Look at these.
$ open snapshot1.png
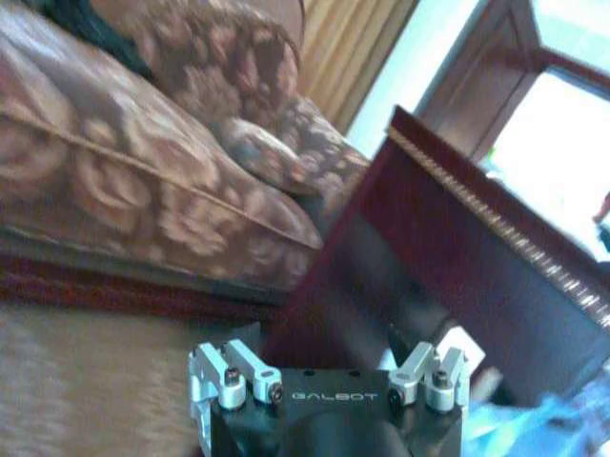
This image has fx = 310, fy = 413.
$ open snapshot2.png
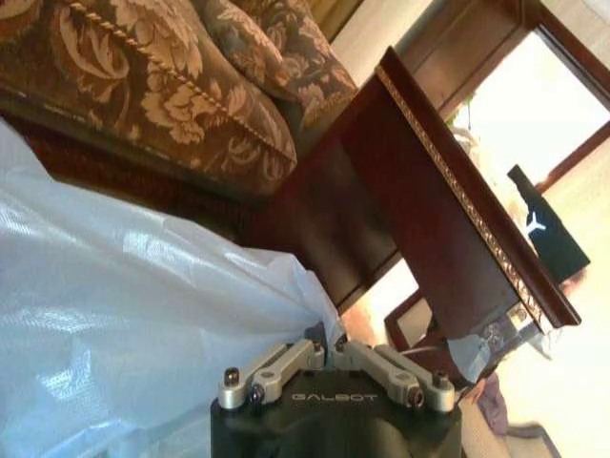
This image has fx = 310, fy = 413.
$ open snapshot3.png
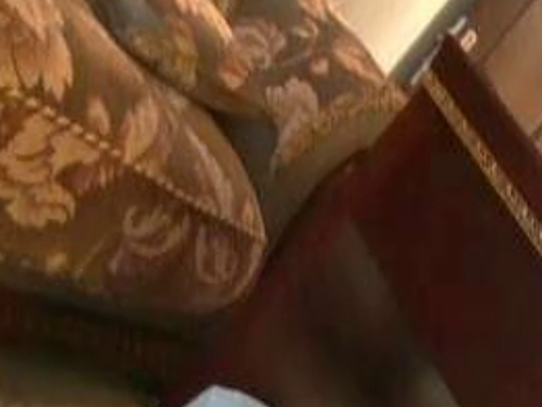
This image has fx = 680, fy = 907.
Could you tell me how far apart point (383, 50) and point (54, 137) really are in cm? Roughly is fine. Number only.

219

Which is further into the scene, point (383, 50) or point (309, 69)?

point (383, 50)

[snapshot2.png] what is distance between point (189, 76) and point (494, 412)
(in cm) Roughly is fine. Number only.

247

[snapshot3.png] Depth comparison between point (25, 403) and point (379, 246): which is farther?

point (25, 403)

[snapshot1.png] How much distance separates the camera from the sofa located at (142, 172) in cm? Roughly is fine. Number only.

66

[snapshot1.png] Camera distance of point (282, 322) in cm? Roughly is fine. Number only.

67

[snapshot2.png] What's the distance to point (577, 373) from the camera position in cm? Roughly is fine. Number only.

217

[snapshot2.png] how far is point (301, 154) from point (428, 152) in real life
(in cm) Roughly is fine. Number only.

77

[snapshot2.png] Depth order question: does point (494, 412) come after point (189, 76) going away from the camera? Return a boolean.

True

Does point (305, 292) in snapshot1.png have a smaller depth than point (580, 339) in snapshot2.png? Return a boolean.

True

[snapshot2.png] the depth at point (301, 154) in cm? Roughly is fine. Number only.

129

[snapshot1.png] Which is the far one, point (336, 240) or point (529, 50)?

point (529, 50)

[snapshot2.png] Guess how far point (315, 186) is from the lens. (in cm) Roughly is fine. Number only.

71

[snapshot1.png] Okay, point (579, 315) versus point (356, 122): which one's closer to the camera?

point (579, 315)

